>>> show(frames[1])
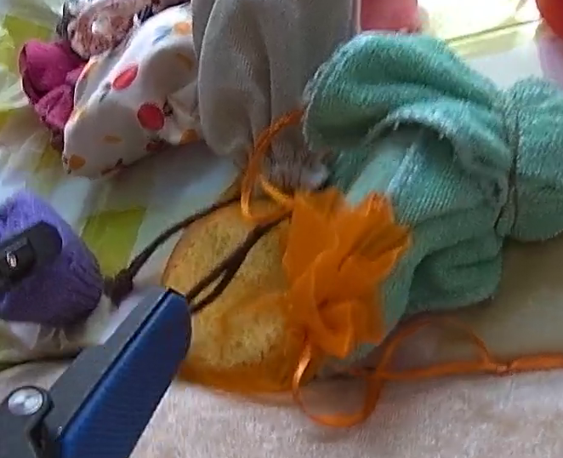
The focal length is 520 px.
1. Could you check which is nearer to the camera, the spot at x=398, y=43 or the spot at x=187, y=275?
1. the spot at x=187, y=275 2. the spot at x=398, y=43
2
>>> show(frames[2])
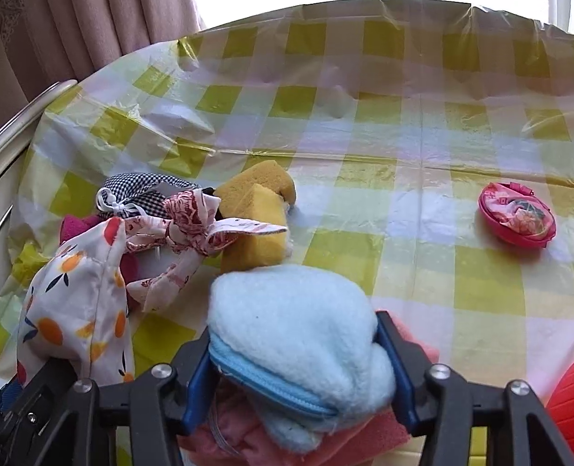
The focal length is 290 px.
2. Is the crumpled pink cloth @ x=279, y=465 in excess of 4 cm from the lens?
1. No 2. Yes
2
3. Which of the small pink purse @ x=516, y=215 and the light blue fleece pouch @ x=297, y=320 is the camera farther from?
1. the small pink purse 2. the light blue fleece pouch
1
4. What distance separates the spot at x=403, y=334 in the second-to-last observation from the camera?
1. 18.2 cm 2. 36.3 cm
1
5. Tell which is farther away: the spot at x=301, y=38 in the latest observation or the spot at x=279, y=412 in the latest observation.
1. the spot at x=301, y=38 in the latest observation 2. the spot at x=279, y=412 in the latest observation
1
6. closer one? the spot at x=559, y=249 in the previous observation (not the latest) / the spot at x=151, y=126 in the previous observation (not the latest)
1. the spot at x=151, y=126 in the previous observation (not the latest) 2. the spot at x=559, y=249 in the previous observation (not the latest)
2
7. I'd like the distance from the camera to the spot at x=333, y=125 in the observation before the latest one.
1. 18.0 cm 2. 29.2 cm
1
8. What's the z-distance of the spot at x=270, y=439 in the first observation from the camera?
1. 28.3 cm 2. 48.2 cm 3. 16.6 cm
3
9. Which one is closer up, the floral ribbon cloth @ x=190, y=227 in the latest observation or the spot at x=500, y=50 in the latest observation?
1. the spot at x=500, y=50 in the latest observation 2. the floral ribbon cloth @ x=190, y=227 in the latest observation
2
